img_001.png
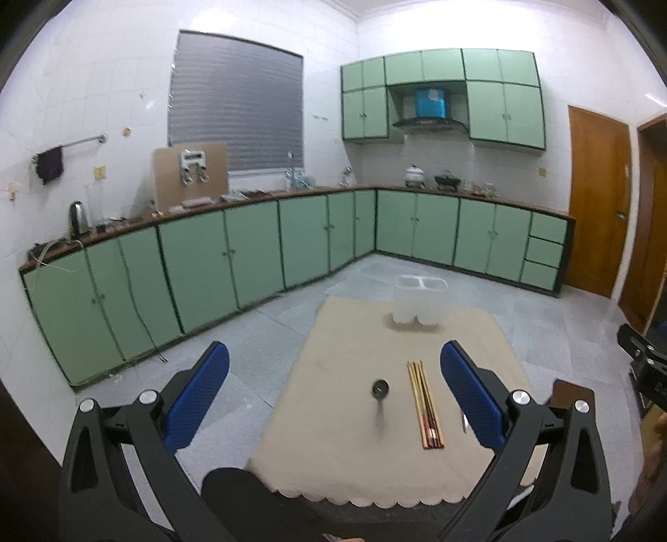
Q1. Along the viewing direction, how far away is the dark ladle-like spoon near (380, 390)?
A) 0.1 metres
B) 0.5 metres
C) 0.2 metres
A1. B) 0.5 metres

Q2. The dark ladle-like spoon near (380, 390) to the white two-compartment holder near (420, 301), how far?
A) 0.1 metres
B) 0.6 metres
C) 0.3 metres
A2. C) 0.3 metres

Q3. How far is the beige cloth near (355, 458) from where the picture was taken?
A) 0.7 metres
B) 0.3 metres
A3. B) 0.3 metres

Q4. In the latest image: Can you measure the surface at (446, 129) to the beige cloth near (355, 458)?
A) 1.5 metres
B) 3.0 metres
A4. B) 3.0 metres

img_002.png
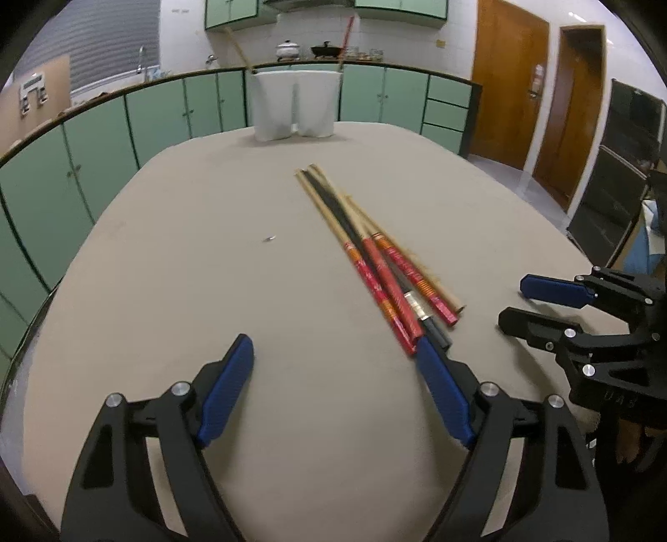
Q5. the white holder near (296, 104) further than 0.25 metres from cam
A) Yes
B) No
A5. A) Yes

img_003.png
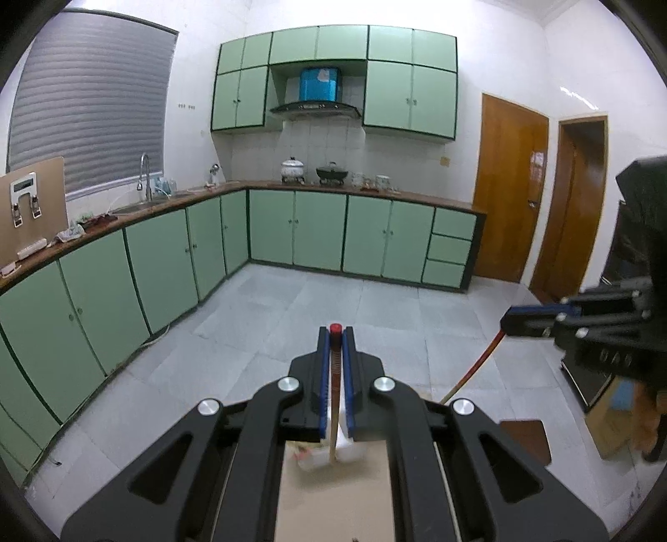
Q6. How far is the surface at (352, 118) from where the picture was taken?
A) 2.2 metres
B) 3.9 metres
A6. A) 2.2 metres

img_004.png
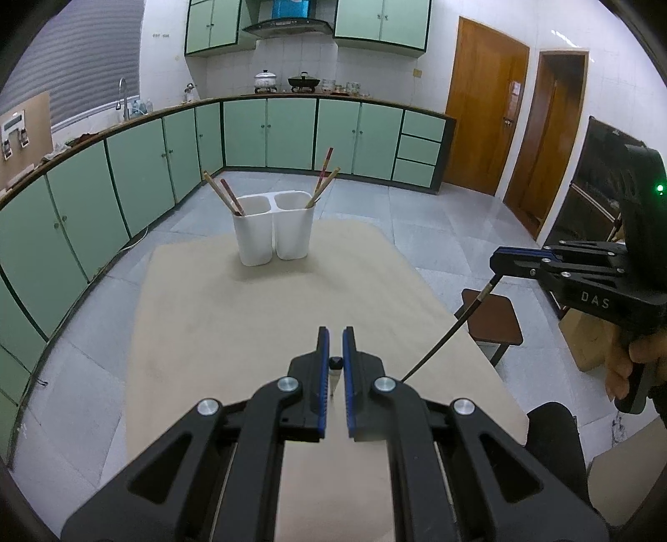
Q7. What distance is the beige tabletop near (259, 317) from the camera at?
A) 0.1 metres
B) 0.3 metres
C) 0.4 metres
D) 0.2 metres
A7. C) 0.4 metres

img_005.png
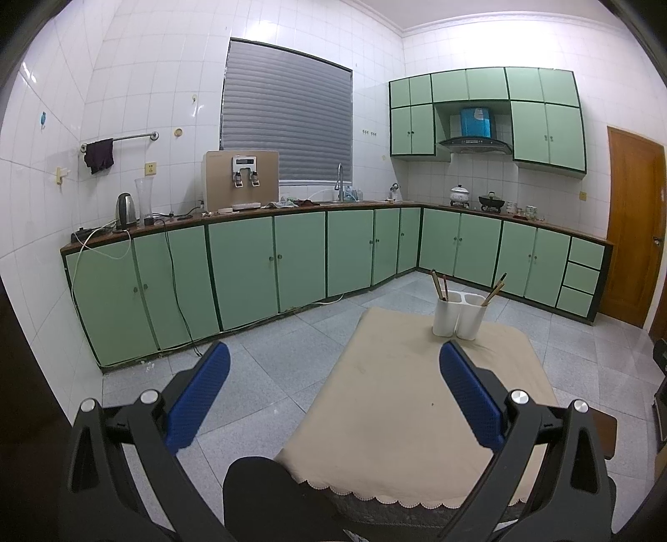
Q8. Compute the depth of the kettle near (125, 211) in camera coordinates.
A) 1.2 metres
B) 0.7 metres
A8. A) 1.2 metres

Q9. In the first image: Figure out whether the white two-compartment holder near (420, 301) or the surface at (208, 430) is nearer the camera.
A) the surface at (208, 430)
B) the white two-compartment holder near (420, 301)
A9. B) the white two-compartment holder near (420, 301)

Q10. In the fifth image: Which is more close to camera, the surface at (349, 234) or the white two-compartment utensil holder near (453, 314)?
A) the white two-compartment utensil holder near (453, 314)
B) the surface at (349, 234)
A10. A) the white two-compartment utensil holder near (453, 314)

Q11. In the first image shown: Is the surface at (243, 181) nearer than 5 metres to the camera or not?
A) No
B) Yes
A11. B) Yes

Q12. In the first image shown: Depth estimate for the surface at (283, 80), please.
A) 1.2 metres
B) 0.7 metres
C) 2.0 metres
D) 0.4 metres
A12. C) 2.0 metres

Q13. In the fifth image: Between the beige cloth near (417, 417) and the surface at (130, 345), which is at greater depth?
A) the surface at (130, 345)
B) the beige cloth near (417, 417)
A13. A) the surface at (130, 345)

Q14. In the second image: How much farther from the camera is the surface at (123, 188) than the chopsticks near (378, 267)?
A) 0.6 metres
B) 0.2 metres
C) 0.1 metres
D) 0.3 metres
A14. C) 0.1 metres

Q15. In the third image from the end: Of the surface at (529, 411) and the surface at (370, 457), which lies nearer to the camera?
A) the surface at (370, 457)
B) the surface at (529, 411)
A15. A) the surface at (370, 457)

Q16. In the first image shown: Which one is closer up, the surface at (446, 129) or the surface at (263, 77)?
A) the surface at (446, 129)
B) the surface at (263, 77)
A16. B) the surface at (263, 77)

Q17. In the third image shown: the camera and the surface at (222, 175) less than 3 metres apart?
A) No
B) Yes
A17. B) Yes

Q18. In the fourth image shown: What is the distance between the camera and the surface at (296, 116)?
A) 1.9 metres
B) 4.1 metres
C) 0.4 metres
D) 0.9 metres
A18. A) 1.9 metres

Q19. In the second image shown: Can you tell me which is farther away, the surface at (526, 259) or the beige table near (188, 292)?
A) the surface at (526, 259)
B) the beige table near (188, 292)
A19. A) the surface at (526, 259)

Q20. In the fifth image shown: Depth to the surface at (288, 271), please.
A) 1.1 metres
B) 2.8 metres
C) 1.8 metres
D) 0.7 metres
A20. C) 1.8 metres

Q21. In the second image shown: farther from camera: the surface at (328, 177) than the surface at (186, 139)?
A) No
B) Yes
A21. A) No

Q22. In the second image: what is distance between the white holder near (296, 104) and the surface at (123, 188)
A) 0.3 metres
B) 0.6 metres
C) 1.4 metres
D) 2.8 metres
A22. A) 0.3 metres

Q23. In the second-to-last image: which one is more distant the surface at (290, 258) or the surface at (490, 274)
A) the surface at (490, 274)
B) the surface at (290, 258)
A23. A) the surface at (490, 274)

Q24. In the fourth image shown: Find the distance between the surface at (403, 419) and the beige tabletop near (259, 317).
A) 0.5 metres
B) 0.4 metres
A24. B) 0.4 metres

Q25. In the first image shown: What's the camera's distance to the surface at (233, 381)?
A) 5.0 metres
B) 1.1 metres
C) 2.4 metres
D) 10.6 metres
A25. B) 1.1 metres

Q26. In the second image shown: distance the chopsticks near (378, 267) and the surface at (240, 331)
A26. 0.1 metres

